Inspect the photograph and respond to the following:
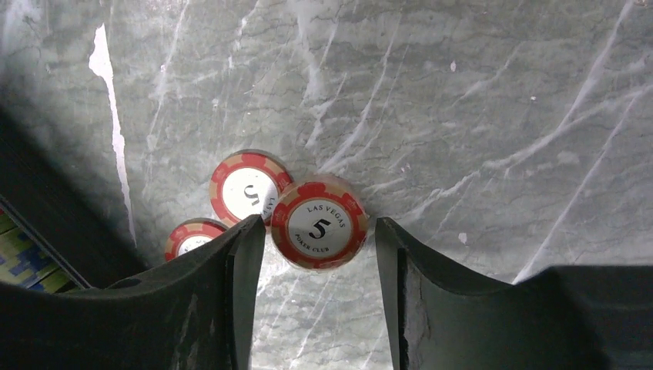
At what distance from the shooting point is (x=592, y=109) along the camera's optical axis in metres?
0.133

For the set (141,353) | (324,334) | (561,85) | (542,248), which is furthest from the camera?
(324,334)

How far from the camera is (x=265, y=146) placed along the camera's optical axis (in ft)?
0.489

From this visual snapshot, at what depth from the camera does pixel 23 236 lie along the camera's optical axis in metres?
0.136

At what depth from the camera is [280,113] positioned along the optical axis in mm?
144

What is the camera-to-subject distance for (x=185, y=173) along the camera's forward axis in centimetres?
15.6

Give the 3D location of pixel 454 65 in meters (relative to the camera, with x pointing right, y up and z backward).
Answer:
(0.049, 0.047, -0.132)

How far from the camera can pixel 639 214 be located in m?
0.143

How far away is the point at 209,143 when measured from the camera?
15.1cm

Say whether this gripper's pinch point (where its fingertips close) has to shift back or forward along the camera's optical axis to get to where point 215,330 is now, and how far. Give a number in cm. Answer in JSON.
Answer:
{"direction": "back", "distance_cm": 6.1}

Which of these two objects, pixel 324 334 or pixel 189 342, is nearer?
pixel 189 342

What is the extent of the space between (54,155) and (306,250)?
0.130 meters

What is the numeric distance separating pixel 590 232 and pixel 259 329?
0.167 m

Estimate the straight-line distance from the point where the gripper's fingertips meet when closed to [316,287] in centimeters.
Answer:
3.8

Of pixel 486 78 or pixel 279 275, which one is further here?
pixel 279 275

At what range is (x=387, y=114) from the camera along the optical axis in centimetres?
14.0

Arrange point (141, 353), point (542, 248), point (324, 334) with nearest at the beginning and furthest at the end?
point (141, 353) < point (542, 248) < point (324, 334)

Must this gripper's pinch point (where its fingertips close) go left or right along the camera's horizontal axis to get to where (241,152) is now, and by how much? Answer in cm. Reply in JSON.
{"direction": "left", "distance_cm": 3.5}

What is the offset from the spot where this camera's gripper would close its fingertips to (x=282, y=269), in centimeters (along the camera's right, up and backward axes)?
(-1.9, -2.4, -1.7)

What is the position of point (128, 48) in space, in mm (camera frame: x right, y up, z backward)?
(-87, 58, -142)

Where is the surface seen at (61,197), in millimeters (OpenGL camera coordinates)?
(-122, -6, -148)

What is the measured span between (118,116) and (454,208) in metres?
0.158

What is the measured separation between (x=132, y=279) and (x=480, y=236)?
5.39 inches

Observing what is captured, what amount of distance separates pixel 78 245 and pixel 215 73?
0.306 feet

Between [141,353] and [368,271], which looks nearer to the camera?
[141,353]

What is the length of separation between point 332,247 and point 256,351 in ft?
0.289

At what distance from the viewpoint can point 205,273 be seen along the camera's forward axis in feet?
0.273
